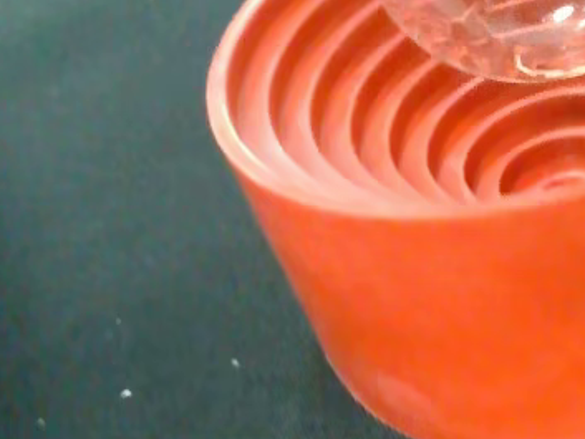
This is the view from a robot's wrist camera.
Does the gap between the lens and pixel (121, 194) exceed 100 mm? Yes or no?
Yes
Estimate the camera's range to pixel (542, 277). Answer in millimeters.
Around 116 mm
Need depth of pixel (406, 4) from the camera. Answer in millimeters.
Around 146 mm
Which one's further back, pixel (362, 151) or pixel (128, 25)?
Pixel (128, 25)
